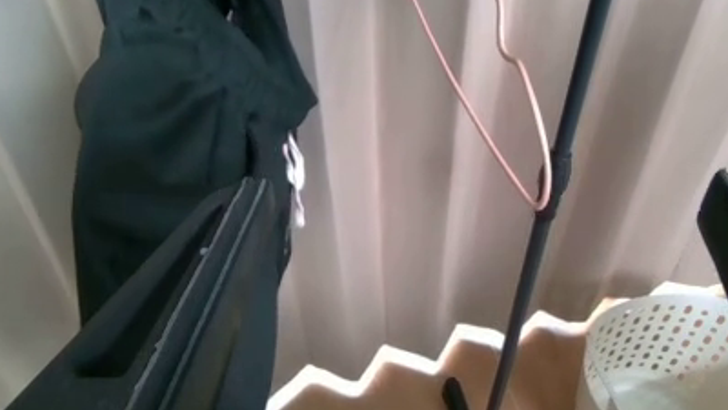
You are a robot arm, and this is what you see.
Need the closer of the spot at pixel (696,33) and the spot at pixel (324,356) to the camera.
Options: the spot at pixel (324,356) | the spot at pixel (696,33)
the spot at pixel (696,33)
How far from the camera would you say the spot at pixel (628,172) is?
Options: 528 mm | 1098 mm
1098 mm
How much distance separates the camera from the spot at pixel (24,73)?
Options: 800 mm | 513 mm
800 mm
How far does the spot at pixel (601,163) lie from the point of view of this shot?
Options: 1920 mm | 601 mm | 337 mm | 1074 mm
1074 mm
